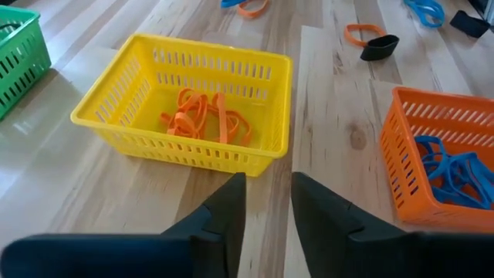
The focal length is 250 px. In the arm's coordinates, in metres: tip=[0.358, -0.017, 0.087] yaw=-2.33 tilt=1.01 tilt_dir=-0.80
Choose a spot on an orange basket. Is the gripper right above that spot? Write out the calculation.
Orange basket: pixel (450, 116)
Spot straight below the gripper: (253, 246)
Offset right in the picture ≈ 0.182 m
Offset up in the picture ≈ 0.108 m
Picture right, in the arm's axes = (cos(yaw), sin(yaw)) = (cos(-2.33), sin(-2.33)) = (-0.688, -0.725)
Picture up, in the arm's axes = (-sin(yaw), cos(yaw)) = (0.725, -0.688)
Move = offset right × picture right + offset up × picture up = 0.182 × (-0.688, -0.725) + 0.108 × (0.725, -0.688) = (-0.047, -0.206) m
New position = tip + move = (0.358, -0.017) + (-0.047, -0.206) = (0.311, -0.223) m
Distance to move = √((-0.047)² + (-0.206)²) = 0.211 m
Lined up (within 0.02 m)? 0.211 ≥ 0.02, so no
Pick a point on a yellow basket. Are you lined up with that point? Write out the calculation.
Yellow basket: pixel (160, 65)
Spot straight below the gripper: (253, 246)
Offset right in the picture ≈ -0.096 m
Offset up in the picture ≈ 0.162 m
Picture right, in the arm's axes = (cos(yaw), sin(yaw)) = (cos(-2.33), sin(-2.33)) = (-0.688, -0.725)
Picture up, in the arm's axes = (-sin(yaw), cos(yaw)) = (0.725, -0.688)
Move = offset right × picture right + offset up × picture up = -0.096 × (-0.688, -0.725) + 0.162 × (0.725, -0.688) = (0.183, -0.042) m
New position = tip + move = (0.358, -0.017) + (0.183, -0.042) = (0.541, -0.059) m
Distance to move = √(0.183² + (-0.042)²) = 0.188 m
Lined up (within 0.02 m)? 0.188 ≥ 0.02, so no
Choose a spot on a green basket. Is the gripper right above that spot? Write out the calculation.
Green basket: pixel (25, 57)
Spot straight below the gripper: (253, 246)
Offset right in the picture ≈ -0.223 m
Offset up in the picture ≈ 0.158 m
Picture right, in the arm's axes = (cos(yaw), sin(yaw)) = (cos(-2.33), sin(-2.33)) = (-0.688, -0.725)
Picture up, in the arm's axes = (-sin(yaw), cos(yaw)) = (0.725, -0.688)
Move = offset right × picture right + offset up × picture up = -0.223 × (-0.688, -0.725) + 0.158 × (0.725, -0.688) = (0.268, 0.053) m
New position = tip + move = (0.358, -0.017) + (0.268, 0.053) = (0.626, 0.036) m
Distance to move = √(0.268² + 0.053²) = 0.273 m
Lined up (within 0.02 m)? 0.273 ≥ 0.02, so no
